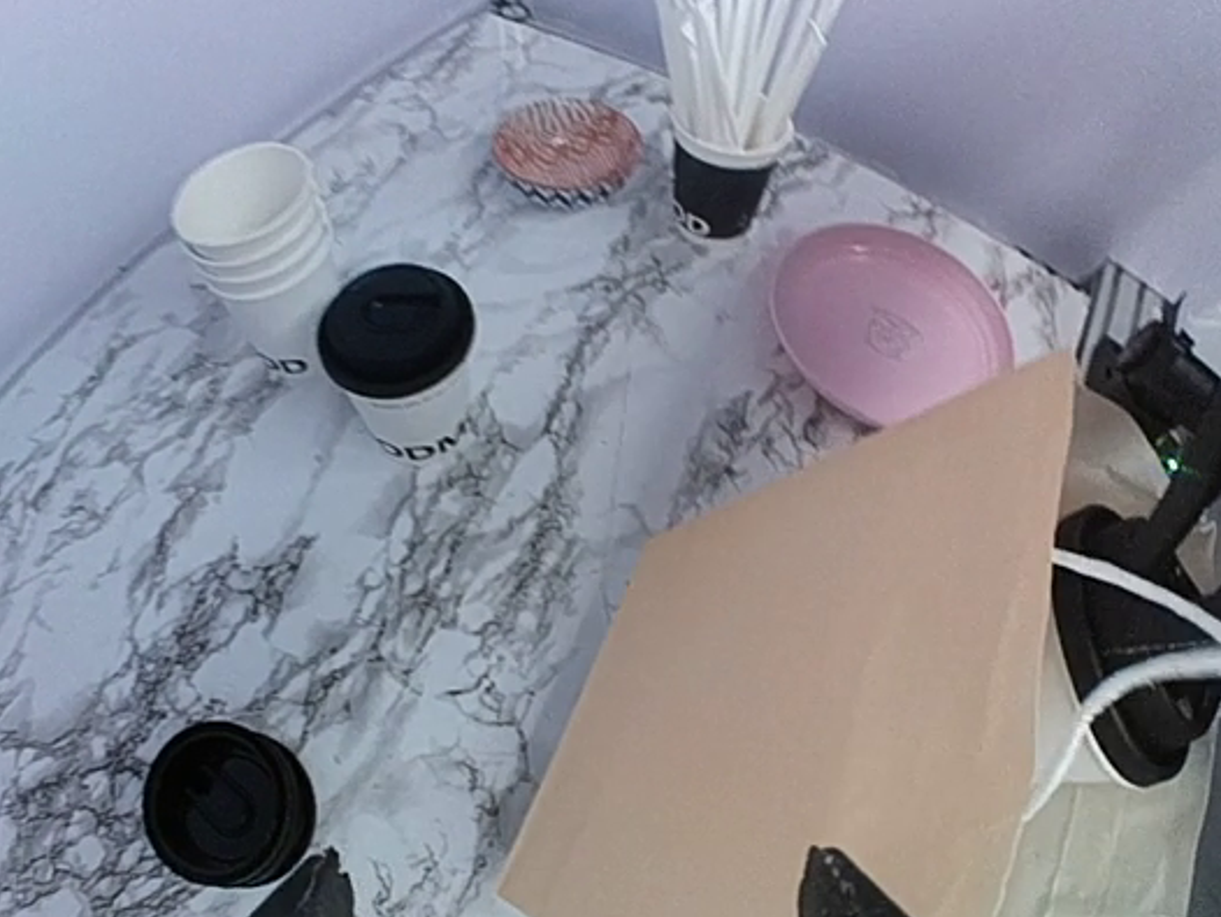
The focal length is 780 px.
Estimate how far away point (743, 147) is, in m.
0.50
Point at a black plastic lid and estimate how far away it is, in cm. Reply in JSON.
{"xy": [400, 323], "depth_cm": 40.9}
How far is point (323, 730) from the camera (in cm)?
42.9
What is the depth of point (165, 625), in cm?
45.4
